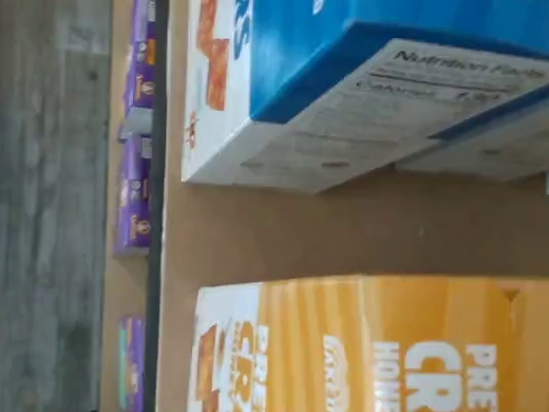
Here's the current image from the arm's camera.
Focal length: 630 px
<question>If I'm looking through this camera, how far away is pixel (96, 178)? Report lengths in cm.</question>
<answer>roughly 103.8 centimeters</answer>
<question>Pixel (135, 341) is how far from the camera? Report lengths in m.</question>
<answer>roughly 0.787 meters</answer>
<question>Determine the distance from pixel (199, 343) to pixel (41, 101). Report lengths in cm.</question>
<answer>roughly 83.7 centimeters</answer>
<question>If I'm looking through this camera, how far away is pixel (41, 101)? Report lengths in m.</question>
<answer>roughly 1.030 meters</answer>
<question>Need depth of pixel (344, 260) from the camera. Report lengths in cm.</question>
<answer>roughly 34.6 centimeters</answer>
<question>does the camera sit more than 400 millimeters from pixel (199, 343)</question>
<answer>no</answer>
